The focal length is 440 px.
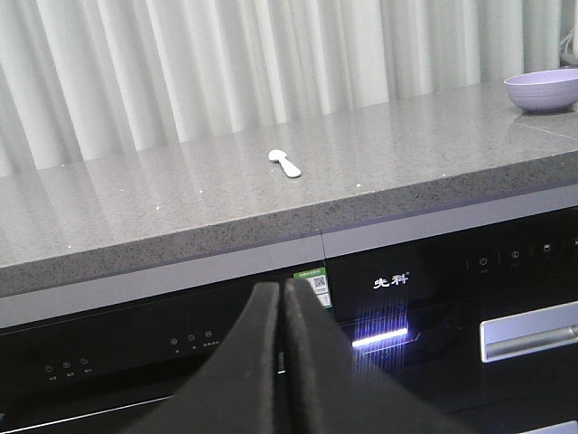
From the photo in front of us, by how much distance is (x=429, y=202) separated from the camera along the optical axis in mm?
601

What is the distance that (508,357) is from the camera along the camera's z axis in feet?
2.362

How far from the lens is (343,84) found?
1.224m

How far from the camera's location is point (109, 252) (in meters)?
0.589

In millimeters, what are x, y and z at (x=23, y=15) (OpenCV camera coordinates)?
(-630, -456, 1121)

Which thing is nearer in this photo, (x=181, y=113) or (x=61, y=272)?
(x=61, y=272)

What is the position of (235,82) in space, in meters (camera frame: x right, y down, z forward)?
(-0.112, -0.305, 1.175)

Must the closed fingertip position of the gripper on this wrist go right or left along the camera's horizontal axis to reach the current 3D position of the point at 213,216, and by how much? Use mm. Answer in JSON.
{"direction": "left", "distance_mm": 89}

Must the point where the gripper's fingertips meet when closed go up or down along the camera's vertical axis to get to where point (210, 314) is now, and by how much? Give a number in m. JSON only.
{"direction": "down", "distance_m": 0.134}

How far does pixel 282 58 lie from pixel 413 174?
0.664 m

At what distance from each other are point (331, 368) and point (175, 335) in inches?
24.17

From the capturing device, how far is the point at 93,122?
1.199 meters

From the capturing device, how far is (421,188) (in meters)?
0.595

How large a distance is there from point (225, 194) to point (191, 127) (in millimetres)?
564

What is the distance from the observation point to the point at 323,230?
1.998 ft

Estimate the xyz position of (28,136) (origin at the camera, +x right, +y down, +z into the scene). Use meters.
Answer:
(-0.657, -0.165, 1.191)

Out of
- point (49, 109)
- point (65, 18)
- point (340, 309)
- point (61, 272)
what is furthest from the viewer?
point (49, 109)

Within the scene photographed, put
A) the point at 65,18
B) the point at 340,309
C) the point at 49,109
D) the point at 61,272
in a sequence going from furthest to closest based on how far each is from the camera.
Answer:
the point at 49,109, the point at 65,18, the point at 340,309, the point at 61,272

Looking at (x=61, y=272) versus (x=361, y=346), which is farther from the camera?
(x=361, y=346)

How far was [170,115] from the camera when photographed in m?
1.209

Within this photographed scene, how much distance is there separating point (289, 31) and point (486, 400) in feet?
3.059

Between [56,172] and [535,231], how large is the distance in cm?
104.1

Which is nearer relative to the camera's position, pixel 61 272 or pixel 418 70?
pixel 61 272

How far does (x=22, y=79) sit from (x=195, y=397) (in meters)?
1.303

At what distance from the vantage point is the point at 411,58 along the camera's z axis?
1201 millimetres

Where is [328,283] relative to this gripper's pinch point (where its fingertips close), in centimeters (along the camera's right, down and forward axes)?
(7.2, 9.1, 52.5)

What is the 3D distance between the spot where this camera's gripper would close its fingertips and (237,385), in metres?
0.050
